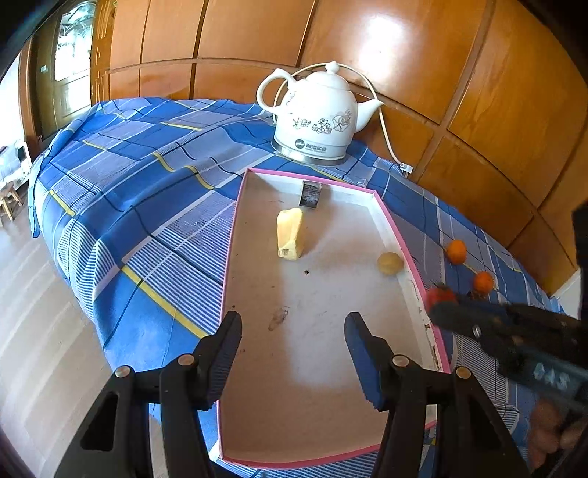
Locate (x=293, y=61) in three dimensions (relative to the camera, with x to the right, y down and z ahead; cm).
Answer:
(0.4, -49.5, 41.6)

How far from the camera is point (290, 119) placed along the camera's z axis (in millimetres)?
338

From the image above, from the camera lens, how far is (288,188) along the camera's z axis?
29.1 cm

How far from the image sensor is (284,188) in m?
0.29

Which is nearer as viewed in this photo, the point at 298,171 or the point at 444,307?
the point at 444,307

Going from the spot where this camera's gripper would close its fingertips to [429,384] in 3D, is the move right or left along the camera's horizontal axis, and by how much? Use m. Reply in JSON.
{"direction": "right", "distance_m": 0.051}

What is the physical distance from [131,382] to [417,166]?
24.33 inches

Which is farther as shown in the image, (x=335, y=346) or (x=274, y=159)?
(x=274, y=159)

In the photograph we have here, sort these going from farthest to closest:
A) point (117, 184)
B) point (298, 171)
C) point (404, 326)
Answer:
point (298, 171), point (117, 184), point (404, 326)

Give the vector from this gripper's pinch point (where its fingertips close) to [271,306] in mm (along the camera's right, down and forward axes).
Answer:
(-17, 7, 55)

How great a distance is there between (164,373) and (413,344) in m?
0.21

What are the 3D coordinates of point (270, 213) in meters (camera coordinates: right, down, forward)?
(-0.026, -0.051, 0.262)

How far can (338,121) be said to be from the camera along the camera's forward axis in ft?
1.06

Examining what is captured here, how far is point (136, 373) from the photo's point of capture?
6.4cm

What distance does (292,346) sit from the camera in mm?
167

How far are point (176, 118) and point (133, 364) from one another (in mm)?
565

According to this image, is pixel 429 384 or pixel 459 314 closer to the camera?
pixel 429 384

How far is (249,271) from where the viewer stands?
20.3cm

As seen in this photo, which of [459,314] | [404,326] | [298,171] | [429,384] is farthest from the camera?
[298,171]

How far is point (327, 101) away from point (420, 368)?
38.0cm

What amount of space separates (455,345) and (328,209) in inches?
9.02

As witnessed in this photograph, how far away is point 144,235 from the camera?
0.659ft

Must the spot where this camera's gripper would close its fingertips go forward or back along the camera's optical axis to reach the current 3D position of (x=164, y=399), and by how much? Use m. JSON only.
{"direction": "back", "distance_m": 0.078}

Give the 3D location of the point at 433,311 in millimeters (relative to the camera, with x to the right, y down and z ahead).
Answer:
(91, 35, 122)

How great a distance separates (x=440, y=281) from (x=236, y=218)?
278 mm

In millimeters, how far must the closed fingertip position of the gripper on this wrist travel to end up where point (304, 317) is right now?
59

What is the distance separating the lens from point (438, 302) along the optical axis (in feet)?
0.40
